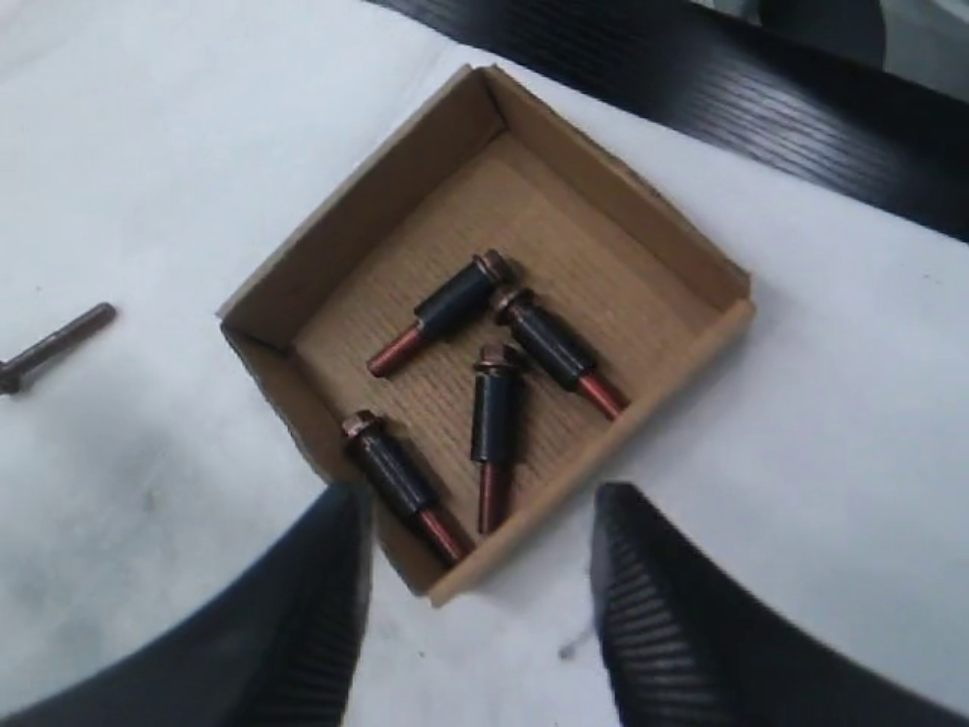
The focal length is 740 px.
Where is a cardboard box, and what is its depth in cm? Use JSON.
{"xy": [486, 170], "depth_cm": 33.9}
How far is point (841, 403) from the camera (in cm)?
27.3
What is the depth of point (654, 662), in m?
0.087
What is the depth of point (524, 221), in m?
0.327
